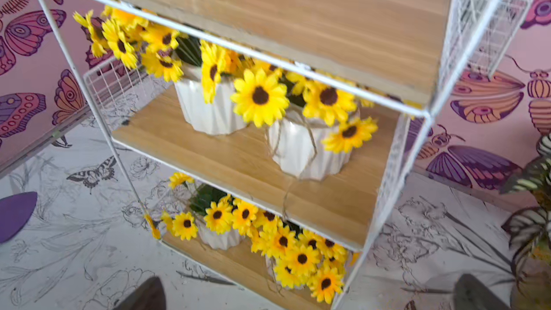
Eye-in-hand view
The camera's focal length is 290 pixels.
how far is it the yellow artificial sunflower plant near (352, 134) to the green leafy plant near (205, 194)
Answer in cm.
Roughly 31.3 cm.
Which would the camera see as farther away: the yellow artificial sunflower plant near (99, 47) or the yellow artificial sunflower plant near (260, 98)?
It would be the yellow artificial sunflower plant near (99, 47).
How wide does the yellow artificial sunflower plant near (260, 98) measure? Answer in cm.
Looks like 3.6 cm.
